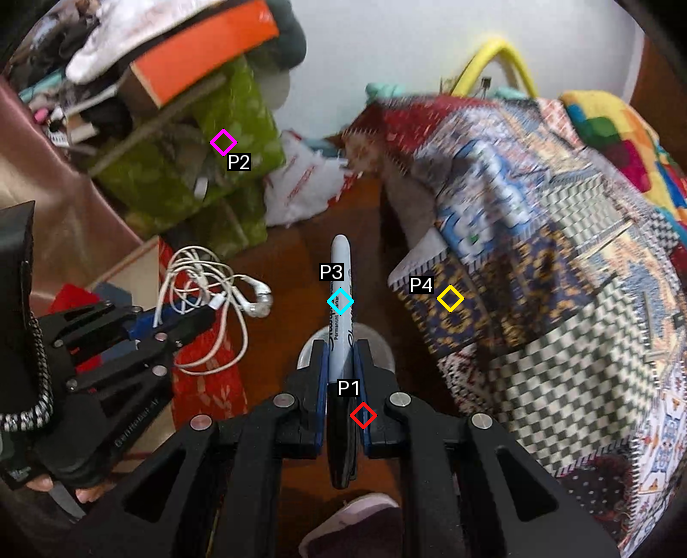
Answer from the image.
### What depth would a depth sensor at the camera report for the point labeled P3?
The point labeled P3 sits about 12.8 centimetres away.

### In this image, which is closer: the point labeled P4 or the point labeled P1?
The closer one is the point labeled P1.

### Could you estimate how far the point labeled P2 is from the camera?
It's about 45.5 centimetres away.

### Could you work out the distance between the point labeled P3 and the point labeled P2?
They're about 50.1 centimetres apart.

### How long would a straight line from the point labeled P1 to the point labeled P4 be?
I get 28.9 centimetres.

